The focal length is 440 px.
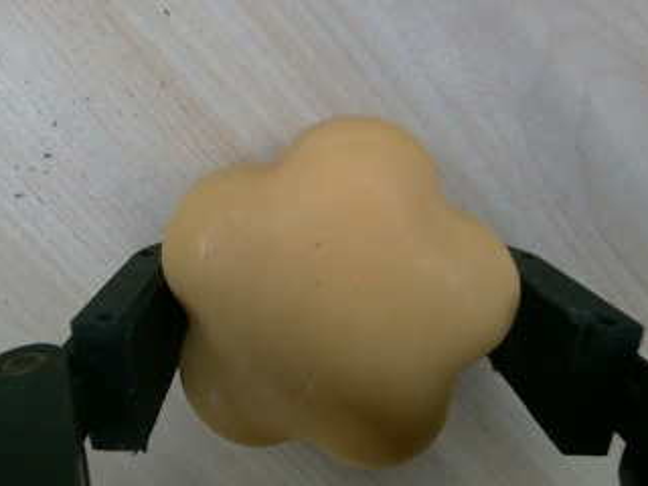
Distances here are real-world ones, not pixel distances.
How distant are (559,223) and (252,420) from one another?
0.085m

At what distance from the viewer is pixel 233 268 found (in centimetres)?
6.8

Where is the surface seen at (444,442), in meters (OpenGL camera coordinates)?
(0.031, -0.052, -0.118)

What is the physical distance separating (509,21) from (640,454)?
0.087m

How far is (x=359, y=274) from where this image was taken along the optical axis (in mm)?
68

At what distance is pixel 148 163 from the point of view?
0.101 metres

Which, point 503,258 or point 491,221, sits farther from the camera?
point 491,221

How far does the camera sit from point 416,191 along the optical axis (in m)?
0.070

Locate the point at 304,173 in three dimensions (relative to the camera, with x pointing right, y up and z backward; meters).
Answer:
(-0.003, 0.011, -0.069)

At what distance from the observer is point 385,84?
0.102 metres

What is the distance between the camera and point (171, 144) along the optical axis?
10.0 cm

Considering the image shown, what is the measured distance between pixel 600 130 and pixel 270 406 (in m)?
0.097

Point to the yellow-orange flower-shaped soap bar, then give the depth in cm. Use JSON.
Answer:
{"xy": [339, 294], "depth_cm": 6.8}

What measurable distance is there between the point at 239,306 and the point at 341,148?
0.030m

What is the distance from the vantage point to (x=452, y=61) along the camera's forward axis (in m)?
0.102

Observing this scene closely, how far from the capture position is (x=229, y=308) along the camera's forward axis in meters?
0.070

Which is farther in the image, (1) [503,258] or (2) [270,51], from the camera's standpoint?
(2) [270,51]
